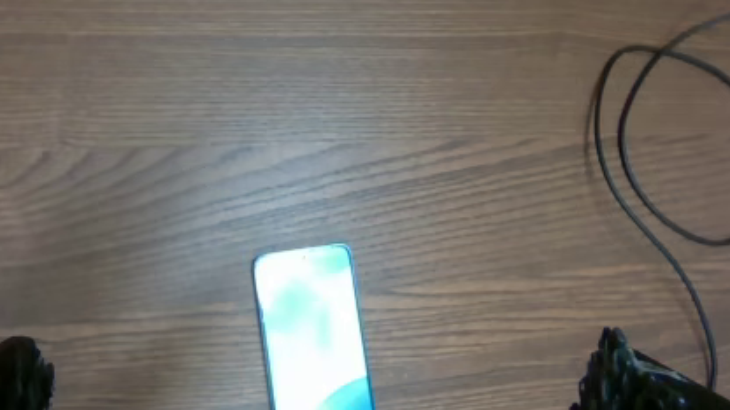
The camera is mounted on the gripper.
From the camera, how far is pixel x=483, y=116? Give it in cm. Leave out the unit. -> 50.6
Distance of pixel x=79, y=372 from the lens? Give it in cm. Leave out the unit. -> 38.4
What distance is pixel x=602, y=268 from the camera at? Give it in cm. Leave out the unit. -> 52.5
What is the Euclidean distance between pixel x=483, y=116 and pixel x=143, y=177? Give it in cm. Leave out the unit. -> 29.0
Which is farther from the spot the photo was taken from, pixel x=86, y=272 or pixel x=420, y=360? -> pixel x=420, y=360
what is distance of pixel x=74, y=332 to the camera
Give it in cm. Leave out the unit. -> 38.6
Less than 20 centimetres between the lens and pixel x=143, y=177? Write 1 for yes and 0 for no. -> 0
